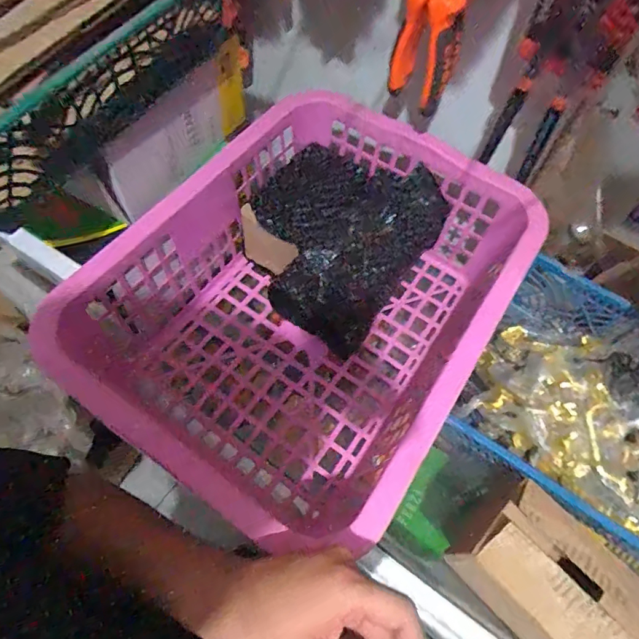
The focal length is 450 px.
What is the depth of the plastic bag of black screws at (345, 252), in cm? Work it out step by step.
Opposite edges: (420, 163), (300, 330)
Real span ≈ 23.6 cm
Span in the image = √((420 - 300)² + (330 - 163)²) = 206 px
Distance = focal length × real span / span in the image = 450 × 23.6 / 206 = 51.6 cm
